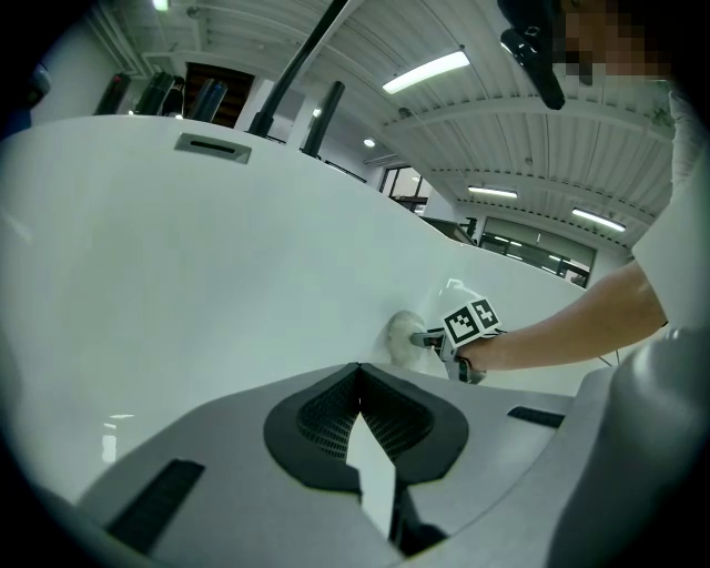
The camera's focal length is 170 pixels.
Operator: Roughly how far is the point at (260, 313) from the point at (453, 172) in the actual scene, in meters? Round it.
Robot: 4.93m
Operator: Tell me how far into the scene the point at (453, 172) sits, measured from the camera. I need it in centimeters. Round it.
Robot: 340cm
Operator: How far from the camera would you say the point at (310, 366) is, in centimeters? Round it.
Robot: 32cm
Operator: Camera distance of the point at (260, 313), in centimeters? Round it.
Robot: 24cm
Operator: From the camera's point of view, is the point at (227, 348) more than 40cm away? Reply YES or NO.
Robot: NO
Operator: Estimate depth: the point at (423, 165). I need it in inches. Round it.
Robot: 138in
